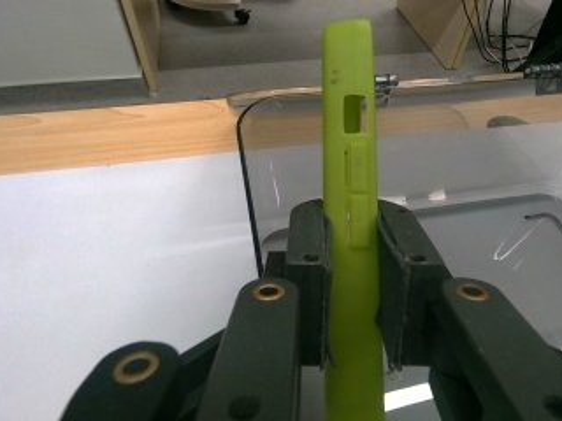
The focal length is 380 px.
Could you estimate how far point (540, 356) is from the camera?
44mm

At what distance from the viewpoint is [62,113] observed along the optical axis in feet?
1.151

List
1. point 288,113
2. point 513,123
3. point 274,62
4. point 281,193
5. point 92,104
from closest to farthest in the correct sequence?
point 288,113 → point 281,193 → point 513,123 → point 92,104 → point 274,62

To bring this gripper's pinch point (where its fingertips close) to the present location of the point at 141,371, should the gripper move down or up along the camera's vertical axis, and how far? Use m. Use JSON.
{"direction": "down", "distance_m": 0.017}

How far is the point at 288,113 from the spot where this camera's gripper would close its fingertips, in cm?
8.0

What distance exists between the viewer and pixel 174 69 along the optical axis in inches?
58.89

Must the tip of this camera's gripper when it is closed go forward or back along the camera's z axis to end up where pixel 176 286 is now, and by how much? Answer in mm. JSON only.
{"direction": "forward", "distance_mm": 109}

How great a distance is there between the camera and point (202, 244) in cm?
23.9

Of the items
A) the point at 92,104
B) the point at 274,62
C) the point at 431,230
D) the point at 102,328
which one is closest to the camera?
the point at 102,328

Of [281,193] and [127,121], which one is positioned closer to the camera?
[281,193]

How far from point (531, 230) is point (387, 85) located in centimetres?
15.3

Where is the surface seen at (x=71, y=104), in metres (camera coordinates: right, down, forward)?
(-0.685, -0.349, 1.296)

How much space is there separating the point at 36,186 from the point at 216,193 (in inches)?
4.79

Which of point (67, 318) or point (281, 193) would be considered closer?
point (67, 318)

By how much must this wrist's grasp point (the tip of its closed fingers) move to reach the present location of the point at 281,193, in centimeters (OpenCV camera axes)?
(-1.7, -1.9, 15.1)

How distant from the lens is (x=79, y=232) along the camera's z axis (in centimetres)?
24.5

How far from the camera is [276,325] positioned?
6.4 cm

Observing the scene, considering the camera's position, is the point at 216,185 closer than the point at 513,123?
Yes

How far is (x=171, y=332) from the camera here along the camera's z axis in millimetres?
204

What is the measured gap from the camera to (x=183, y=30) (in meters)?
1.682

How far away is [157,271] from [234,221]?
2.17 inches

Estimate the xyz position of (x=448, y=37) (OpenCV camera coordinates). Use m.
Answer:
(0.689, -0.711, 1.507)

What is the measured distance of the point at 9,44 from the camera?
1.179 metres

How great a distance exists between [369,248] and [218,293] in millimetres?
139

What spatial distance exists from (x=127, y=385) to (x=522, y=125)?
35.6cm

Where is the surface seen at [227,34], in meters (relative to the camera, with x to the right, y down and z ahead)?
(-0.230, -0.765, 1.667)

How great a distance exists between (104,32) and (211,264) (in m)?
1.228
